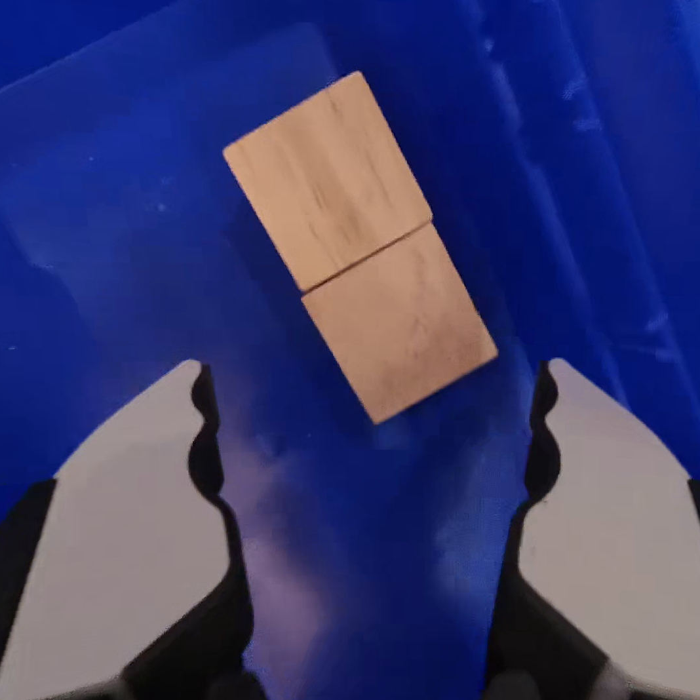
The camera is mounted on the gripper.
Query: Tell me the distance from the viewpoint to the point at 94,506.
Result: 82 millimetres
Query: From the camera's point of view, which is nearer: the point at 265,655 or the point at 196,647?
Result: the point at 196,647
Query: How far off is the point at 282,480 from whoever took this picture?
Result: 183 millimetres
Query: Of the point at 376,181 and the point at 152,191, which has the smaller depth?
Result: the point at 376,181
Query: Tell me the distance between the camera and the point at 255,234.
Result: 175 millimetres
